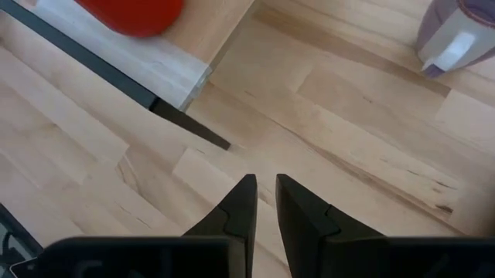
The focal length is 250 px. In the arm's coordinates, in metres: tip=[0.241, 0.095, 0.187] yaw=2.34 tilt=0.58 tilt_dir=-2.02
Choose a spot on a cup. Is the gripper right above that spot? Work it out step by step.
Cup: pixel (456, 34)
Spot straight below the gripper: (291, 185)
Gap right in the picture ≈ 0.150 m
Gap up in the picture ≈ 0.129 m
Picture right, in the arm's axes = (cos(yaw), sin(yaw)) = (cos(2.34), sin(2.34)) = (-0.696, 0.718)
Picture up, in the arm's axes = (-sin(yaw), cos(yaw)) = (-0.718, -0.696)
Move = gap right × picture right + gap up × picture up = 0.150 × (-0.696, 0.718) + 0.129 × (-0.718, -0.696) = (-0.197, 0.018) m
Goal = tip + move = (0.241, 0.095) + (-0.197, 0.018) = (0.044, 0.113) m
Length of the move = √((-0.197)² + 0.018²) = 0.198 m
Lined up (within 0.02 m)? 0.198 ≥ 0.02, so no
